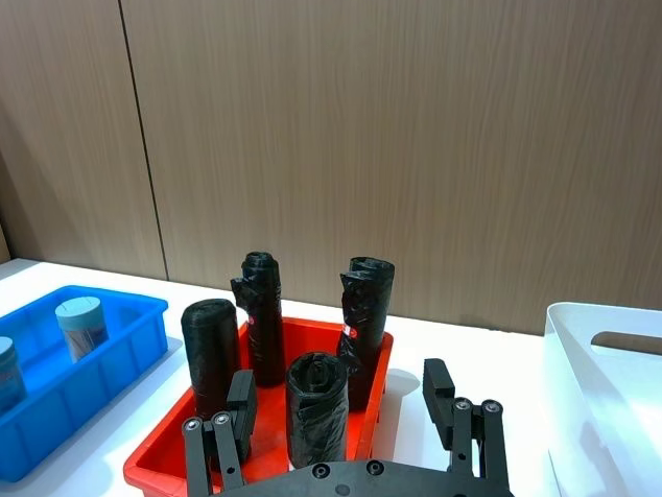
What's the z-distance of pixel (174,26) from the camera? 58.5 cm
Camera-to-pixel (590,418) range? 28.5 cm
Next: pixel (541,131) or pixel (259,449), which is closer to the camera? pixel (259,449)
20 cm: is pixel (469,310) farther than that from the camera? yep
What's the straight distance from pixel (174,26) over to pixel (501,367)? 64.8 cm
Depth ordering question: pixel (501,367) in front of pixel (614,74) relative to the camera? nope
Q: distance between pixel (590,418) and pixel (469,310)? 31.8 cm
